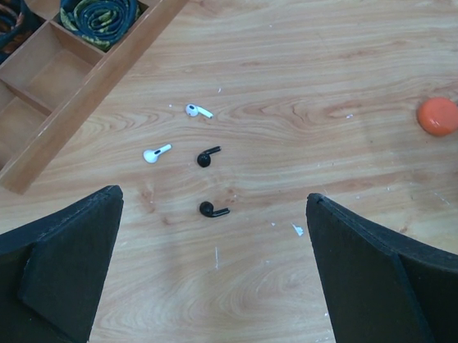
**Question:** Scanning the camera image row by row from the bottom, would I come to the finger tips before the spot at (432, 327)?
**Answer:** No

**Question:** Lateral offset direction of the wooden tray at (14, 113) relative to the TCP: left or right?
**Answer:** Left

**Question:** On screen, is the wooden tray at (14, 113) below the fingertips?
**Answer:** No

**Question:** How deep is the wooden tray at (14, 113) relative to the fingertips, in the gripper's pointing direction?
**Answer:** 191 millimetres

